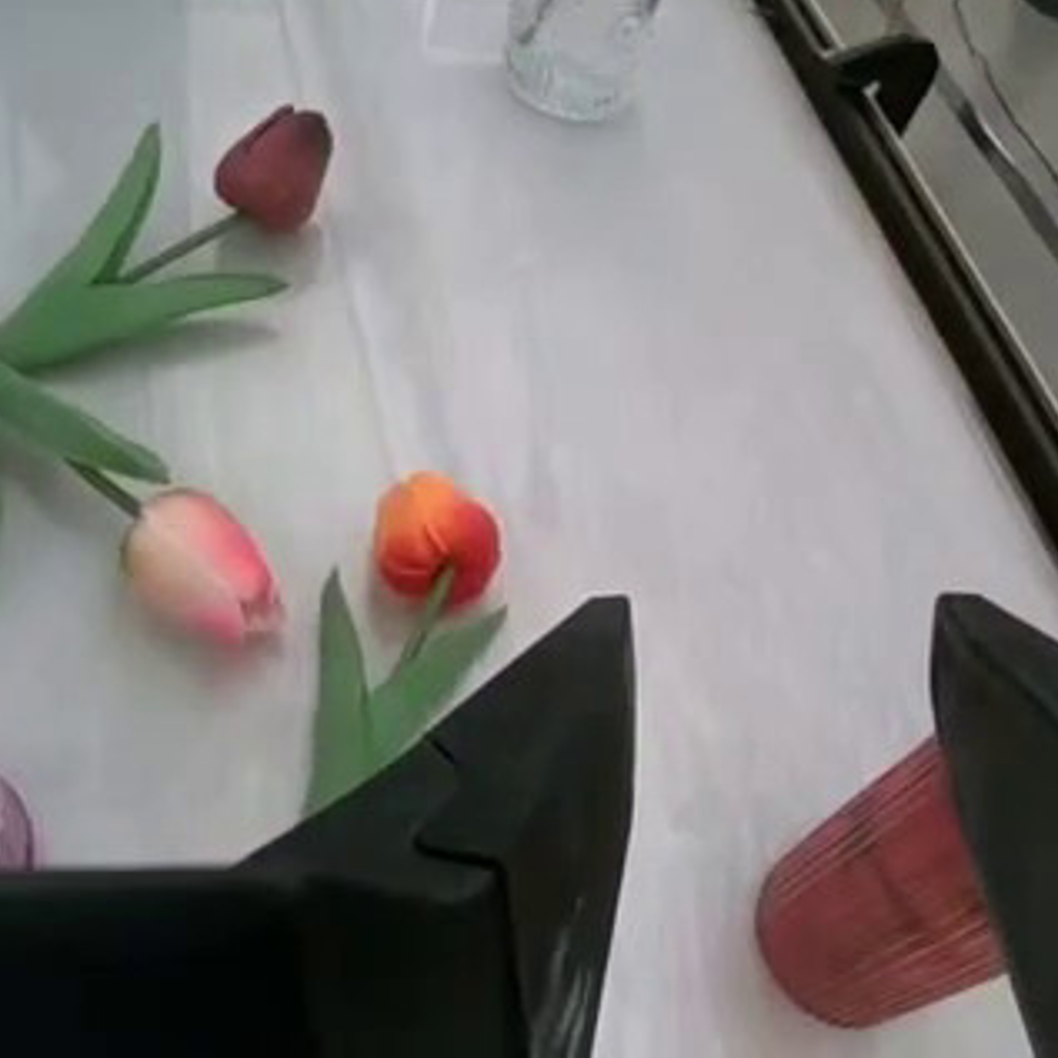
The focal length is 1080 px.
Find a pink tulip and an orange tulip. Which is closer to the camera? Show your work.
Pink tulip: pixel (188, 555), depth: about 28.2 cm
Orange tulip: pixel (435, 539), depth: about 31.3 cm
Comparison: 28.2 < 31.3
Answer: pink tulip
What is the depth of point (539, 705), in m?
0.078
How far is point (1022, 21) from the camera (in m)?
2.795
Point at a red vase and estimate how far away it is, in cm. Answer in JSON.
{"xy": [879, 939], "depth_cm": 25.3}
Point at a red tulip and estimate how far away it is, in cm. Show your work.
Position in the image: (272, 171)
Edge pixels: (250, 218), (303, 111)
Size in the image = sqrt((303 - 250)^2 + (218 - 111)^2) = 119 px
True size: about 4.2 cm
Distance from the camera = focal length * true size / size in the image = 1080 * 4.2 / 119 = 38.1 cm
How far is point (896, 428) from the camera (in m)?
0.447
